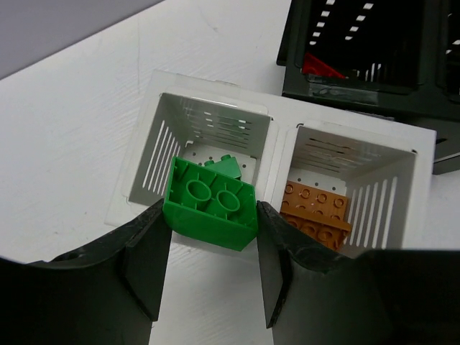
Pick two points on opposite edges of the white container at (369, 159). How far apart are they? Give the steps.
Real size: about 18.6 cm
Opposite edges: (128, 147), (426, 199)
Size in pixels = sqrt((426 - 128)^2 + (199 - 147)^2) = 303 px
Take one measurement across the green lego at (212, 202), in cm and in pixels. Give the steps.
Real size: about 3.5 cm
Opposite edges: (200, 239), (222, 174)
Size in pixels = sqrt((222 - 200)^2 + (239 - 174)^2) = 69 px
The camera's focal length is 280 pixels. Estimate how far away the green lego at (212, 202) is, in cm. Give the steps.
Distance from the camera = focal length * real size / size in pixels = 280 * 3.5 / 69 = 14.2 cm
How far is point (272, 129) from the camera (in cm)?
17.8
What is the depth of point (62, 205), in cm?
30.7
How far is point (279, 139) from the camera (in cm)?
17.7
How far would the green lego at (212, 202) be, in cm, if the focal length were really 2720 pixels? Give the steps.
Distance from the camera = focal length * real size / size in pixels = 2720 * 3.5 / 69 = 138.0 cm
